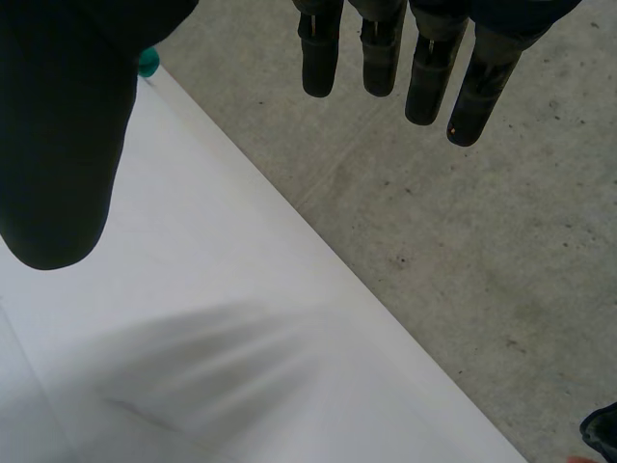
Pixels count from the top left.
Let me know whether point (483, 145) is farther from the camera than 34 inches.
no
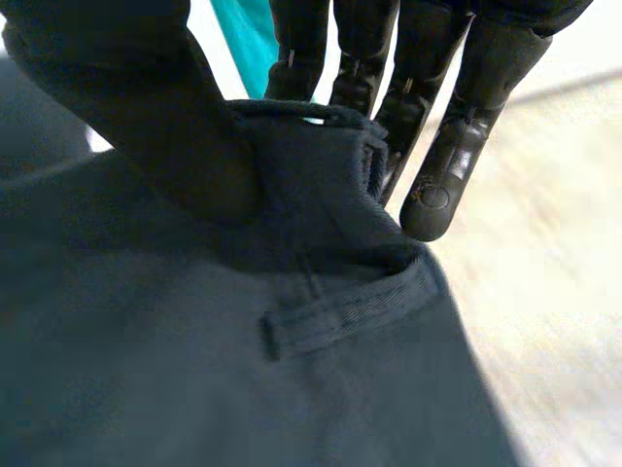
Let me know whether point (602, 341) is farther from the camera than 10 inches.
yes
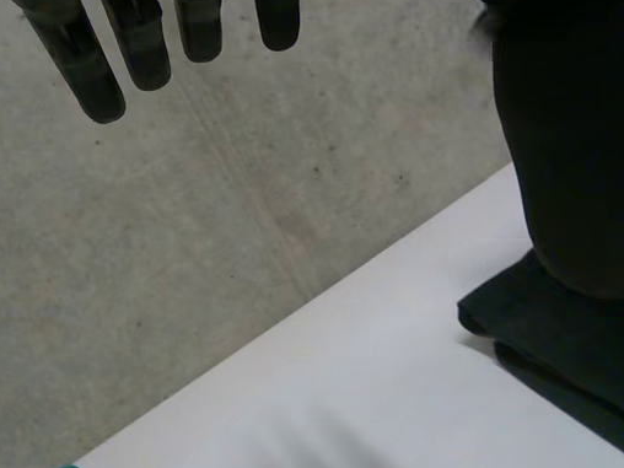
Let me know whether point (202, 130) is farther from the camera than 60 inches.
no
